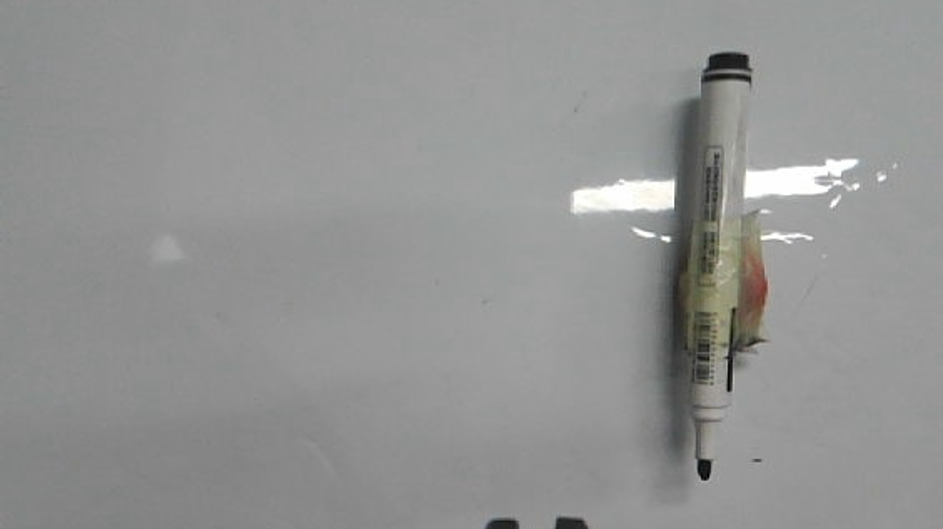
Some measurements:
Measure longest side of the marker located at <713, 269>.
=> 0.134 meters.
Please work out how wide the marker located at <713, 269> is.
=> 0.016 meters.
